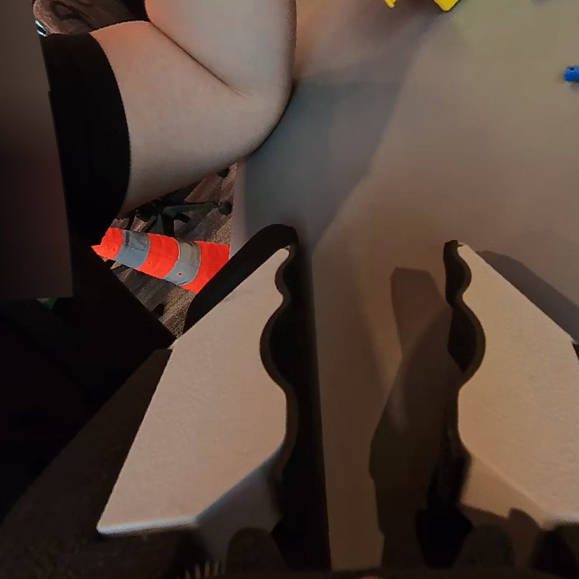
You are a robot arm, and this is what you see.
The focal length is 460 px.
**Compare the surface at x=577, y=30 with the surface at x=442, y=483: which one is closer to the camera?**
surface at x=442, y=483

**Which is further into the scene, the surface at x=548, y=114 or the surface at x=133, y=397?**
surface at x=548, y=114

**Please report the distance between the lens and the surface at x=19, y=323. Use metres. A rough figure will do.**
0.25

